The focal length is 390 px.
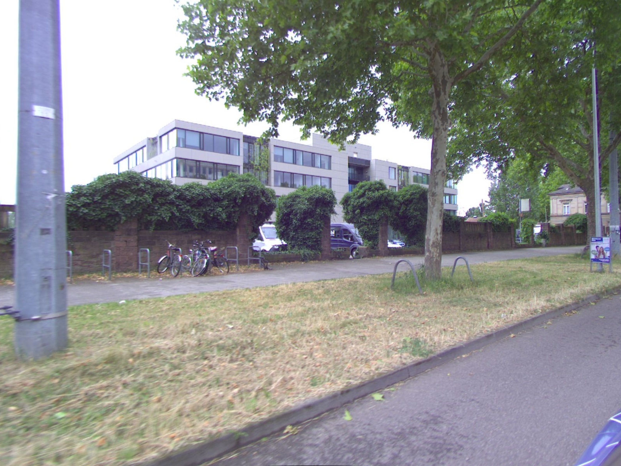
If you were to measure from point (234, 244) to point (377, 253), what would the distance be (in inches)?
360

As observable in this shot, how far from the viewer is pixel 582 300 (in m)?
7.91

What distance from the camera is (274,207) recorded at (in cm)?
2028

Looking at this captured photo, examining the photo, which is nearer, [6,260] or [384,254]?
[6,260]

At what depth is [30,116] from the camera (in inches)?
173

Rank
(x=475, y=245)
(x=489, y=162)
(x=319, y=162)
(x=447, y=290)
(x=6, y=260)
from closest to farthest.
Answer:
(x=447, y=290) < (x=6, y=260) < (x=489, y=162) < (x=475, y=245) < (x=319, y=162)

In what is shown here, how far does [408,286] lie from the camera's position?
9.39 m

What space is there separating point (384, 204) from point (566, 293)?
1480cm

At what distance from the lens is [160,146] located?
53987mm

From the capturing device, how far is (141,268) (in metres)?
13.8

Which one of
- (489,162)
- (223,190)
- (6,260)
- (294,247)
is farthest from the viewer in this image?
(489,162)

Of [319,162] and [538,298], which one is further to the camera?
[319,162]

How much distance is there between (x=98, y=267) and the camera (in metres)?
12.9

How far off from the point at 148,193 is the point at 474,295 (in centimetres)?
1108

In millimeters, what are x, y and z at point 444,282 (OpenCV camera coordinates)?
(3200, 1150, 9214)

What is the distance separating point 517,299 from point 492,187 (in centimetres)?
6936

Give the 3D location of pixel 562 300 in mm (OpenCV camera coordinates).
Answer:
(4919, 1272, 7503)

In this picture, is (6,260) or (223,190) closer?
(6,260)

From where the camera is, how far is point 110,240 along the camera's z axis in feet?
43.2

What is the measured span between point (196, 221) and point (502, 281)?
10697 millimetres

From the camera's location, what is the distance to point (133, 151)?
62.4 metres

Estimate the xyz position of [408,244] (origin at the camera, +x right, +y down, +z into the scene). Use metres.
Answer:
(6.67, 0.73, 26.22)

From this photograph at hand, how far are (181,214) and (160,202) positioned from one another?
826 mm
